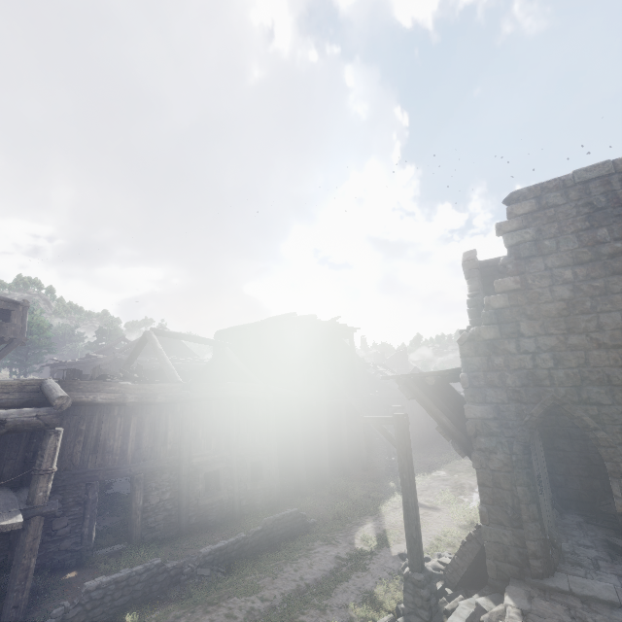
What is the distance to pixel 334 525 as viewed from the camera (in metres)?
12.9

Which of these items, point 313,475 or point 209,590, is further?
point 313,475

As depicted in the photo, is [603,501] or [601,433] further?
[603,501]

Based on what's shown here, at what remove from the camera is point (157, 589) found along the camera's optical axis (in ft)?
27.2

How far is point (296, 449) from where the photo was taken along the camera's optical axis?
17609 millimetres

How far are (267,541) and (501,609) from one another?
7.58 metres

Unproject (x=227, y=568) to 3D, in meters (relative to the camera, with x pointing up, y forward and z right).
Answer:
(-8.10, 9.80, -2.62)

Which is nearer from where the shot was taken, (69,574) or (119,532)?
(69,574)

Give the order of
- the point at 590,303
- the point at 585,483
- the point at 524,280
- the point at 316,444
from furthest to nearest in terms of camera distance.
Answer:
the point at 316,444 > the point at 585,483 > the point at 524,280 > the point at 590,303

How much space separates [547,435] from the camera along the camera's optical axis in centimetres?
1177

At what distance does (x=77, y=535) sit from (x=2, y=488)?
2.76 m

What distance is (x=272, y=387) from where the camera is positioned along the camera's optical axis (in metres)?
17.1

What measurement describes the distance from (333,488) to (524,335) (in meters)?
15.1

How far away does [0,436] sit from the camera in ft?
30.0

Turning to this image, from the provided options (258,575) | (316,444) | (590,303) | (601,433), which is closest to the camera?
(601,433)

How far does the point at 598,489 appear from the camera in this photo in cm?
1077

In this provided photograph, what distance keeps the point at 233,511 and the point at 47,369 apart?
216 feet

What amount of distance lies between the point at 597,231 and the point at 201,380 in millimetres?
21117

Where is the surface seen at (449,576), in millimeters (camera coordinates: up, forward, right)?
(-7191, 8414, 3747)

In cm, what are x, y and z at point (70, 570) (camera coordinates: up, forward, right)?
(-787, 945, -731)

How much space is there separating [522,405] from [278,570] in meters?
8.49

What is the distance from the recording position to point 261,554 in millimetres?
10383

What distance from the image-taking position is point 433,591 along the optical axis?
7.25 meters
